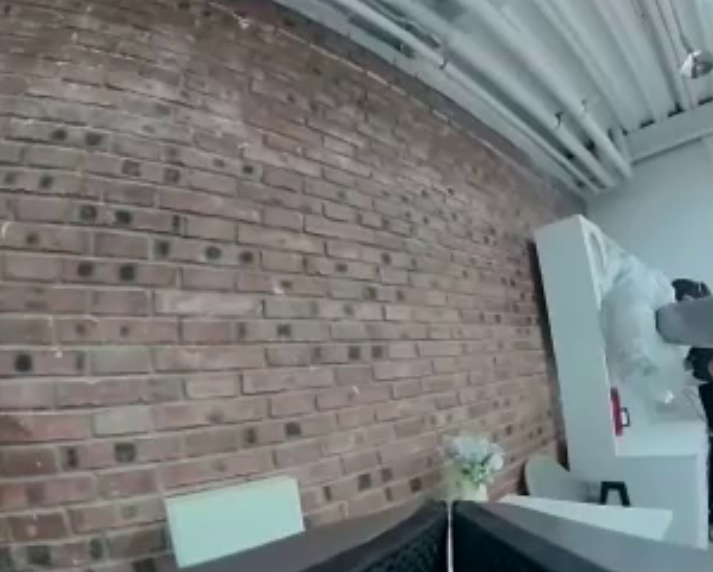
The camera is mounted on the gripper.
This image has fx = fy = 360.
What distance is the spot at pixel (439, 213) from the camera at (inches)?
Looks like 53.0 in.
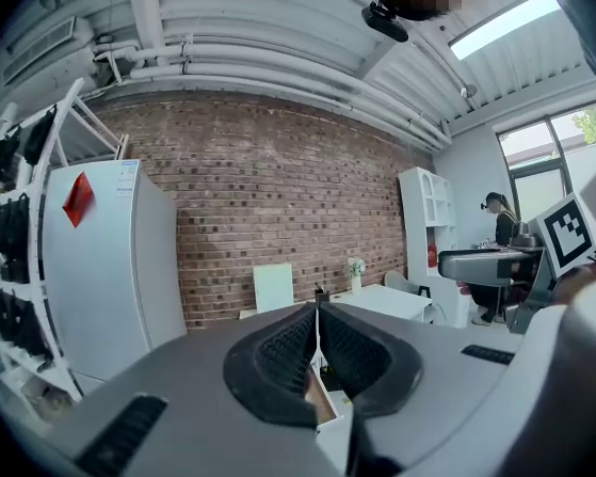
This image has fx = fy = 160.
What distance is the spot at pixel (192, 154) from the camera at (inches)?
Looks like 38.1 in.
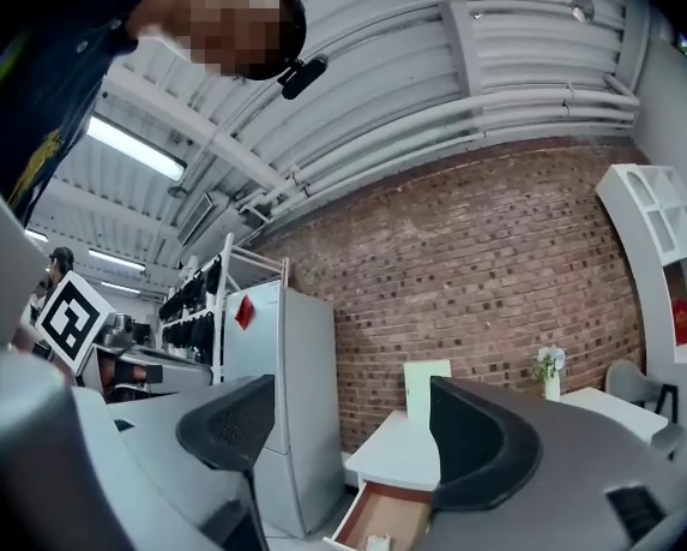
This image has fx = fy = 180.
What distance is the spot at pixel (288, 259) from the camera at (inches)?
Looks like 66.3 in.
